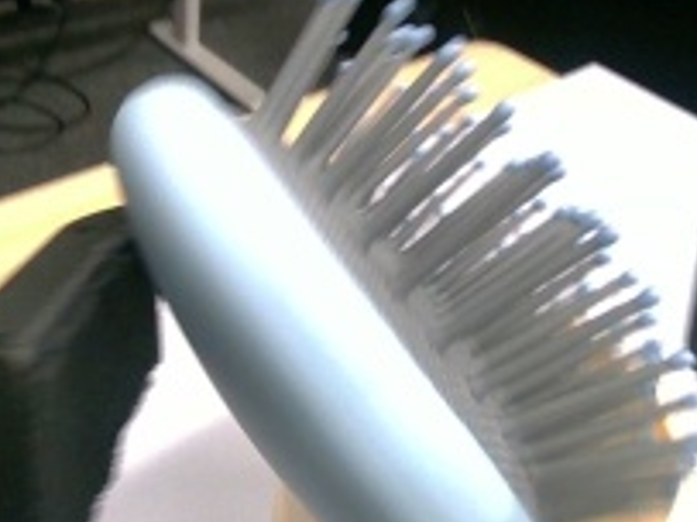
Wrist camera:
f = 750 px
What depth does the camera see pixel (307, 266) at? 86mm.
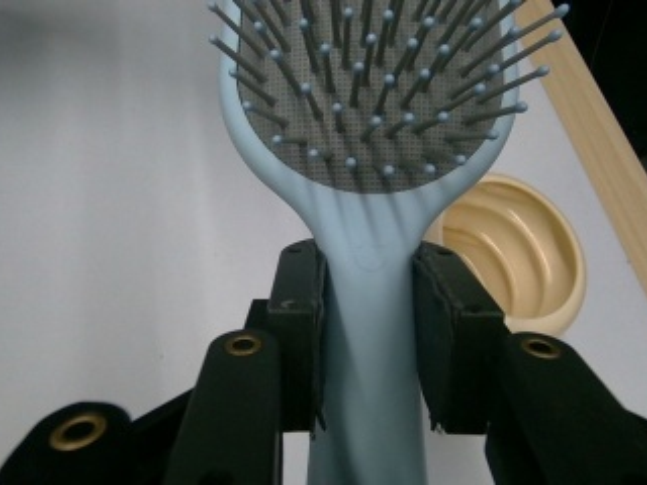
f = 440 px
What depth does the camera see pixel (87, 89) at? 329mm.
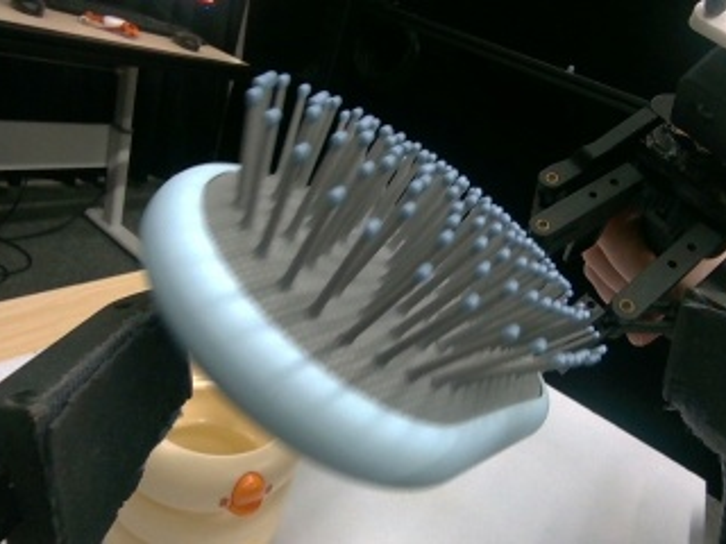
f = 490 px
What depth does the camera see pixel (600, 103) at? 1138mm.
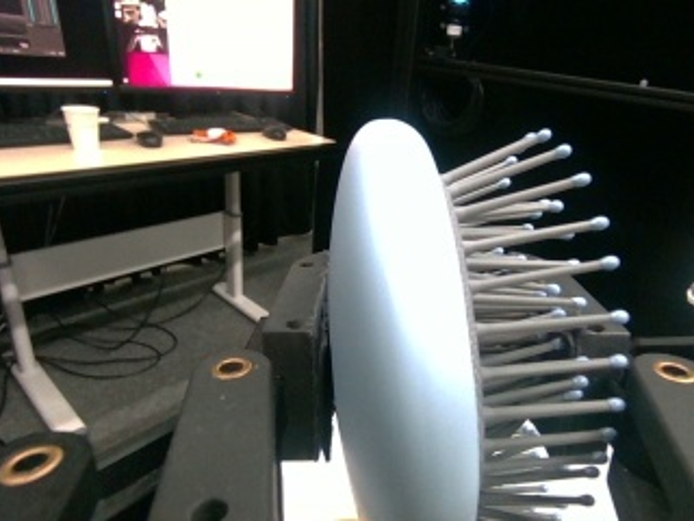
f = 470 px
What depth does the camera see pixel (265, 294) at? 2078mm.
